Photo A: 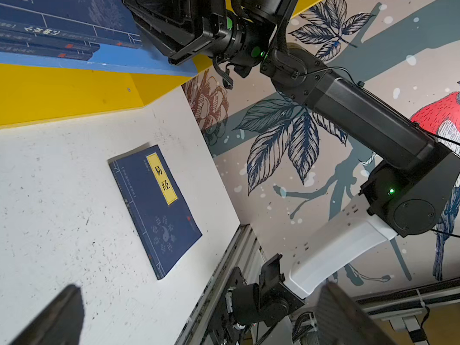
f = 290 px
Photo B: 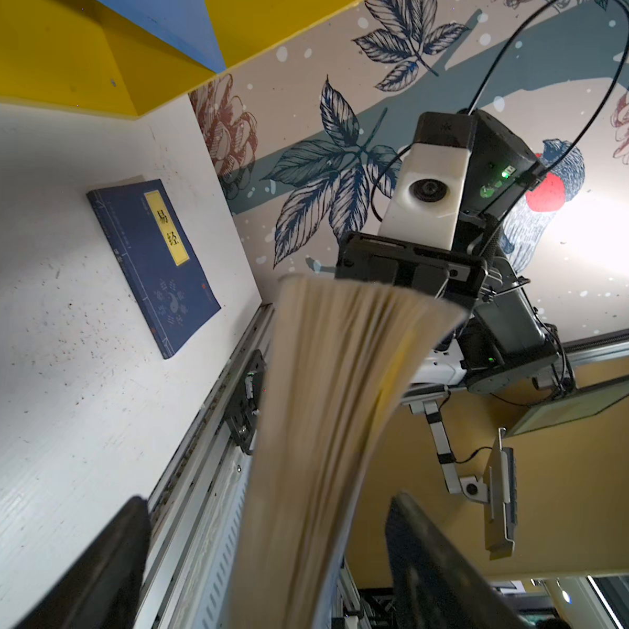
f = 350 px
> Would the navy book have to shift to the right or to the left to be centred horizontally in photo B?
right
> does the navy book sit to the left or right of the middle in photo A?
left
